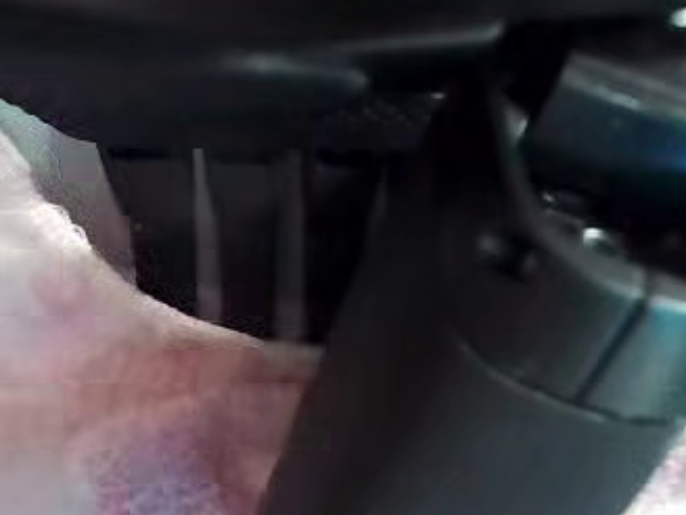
point-to-point distance the surface at (113, 116)–the surface at (446, 49) (mm)	37
estimated depth of the surface at (352, 327) (mm)	73
3D distance between the surface at (352, 327) and the surface at (291, 130) (mm)	24
est. distance the surface at (392, 118) to the surface at (195, 128) (mm)	22
the surface at (113, 116) depth (from camera) (mm)	71
